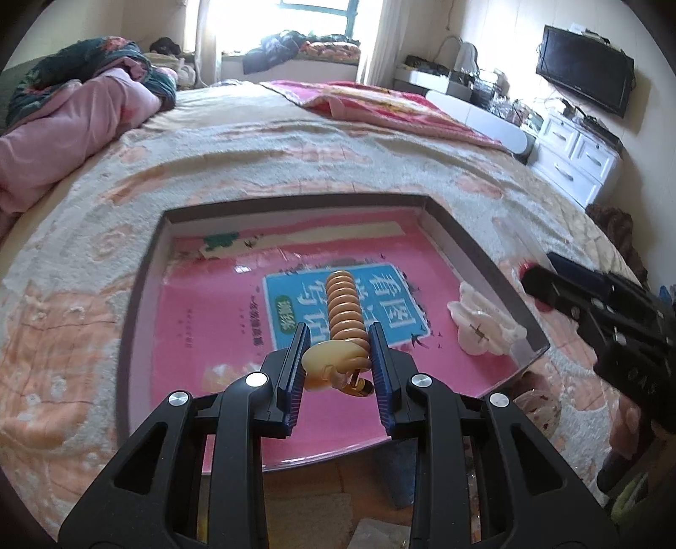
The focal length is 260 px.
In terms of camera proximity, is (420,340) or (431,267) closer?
(420,340)

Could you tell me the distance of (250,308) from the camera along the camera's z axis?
0.190 metres

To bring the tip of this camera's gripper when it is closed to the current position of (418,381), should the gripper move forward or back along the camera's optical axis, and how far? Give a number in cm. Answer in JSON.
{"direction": "back", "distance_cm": 5.3}

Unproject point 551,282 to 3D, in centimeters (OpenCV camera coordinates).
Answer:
(11.4, 0.7, 10.4)

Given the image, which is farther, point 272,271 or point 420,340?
point 272,271

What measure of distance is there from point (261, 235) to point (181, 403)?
209mm

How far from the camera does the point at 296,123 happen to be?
0.521 meters

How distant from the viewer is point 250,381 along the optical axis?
0.076 metres

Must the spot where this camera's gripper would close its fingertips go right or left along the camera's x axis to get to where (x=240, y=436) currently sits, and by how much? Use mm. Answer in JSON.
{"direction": "left", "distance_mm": 24}

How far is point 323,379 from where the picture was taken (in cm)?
9.6

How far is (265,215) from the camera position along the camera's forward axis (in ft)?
0.830

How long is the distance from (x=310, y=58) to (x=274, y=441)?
2.845 meters

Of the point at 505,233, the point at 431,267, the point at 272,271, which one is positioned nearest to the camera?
the point at 272,271

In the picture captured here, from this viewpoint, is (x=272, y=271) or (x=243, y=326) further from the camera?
(x=272, y=271)

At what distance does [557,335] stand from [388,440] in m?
0.245

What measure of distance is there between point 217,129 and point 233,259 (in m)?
0.453

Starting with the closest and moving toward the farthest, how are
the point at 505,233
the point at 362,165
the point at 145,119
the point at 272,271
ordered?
1. the point at 272,271
2. the point at 505,233
3. the point at 362,165
4. the point at 145,119

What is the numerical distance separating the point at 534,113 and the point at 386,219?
183.0 centimetres

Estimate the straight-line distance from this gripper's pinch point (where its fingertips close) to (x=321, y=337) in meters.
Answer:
0.054

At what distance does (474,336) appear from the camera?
18.1 centimetres

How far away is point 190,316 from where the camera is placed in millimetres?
176

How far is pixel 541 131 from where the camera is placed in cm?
107.4

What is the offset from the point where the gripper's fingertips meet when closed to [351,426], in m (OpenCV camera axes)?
(0.009, 0.062, 0.010)

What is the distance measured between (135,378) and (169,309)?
0.071m

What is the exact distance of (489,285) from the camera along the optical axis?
222 millimetres

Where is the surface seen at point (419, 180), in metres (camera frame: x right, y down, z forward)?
(0.142, -0.154, 0.416)

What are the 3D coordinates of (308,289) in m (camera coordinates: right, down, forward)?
(-0.024, 0.016, 0.210)
